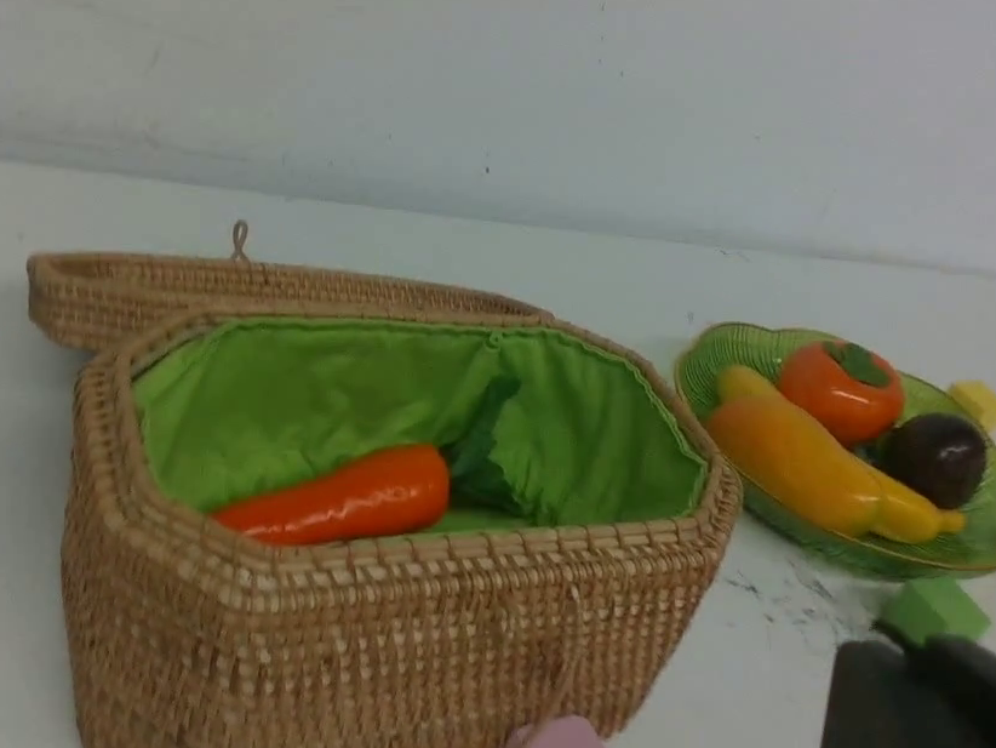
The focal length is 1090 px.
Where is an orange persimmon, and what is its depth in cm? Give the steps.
Pixel: (840, 381)
Opposite edges: (800, 349), (892, 426)
Apparent span = √((892 − 800)² + (426 − 349)²) = 120 px
Actual span ≈ 7.9 cm
Distance from the camera = focal length × actual span ÷ apparent span = 1090 × 7.9 ÷ 120 = 71.8 cm
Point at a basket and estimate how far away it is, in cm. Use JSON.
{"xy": [307, 678], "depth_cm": 38.6}
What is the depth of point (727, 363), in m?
0.787
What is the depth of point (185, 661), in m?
0.380
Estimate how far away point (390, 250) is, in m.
0.844
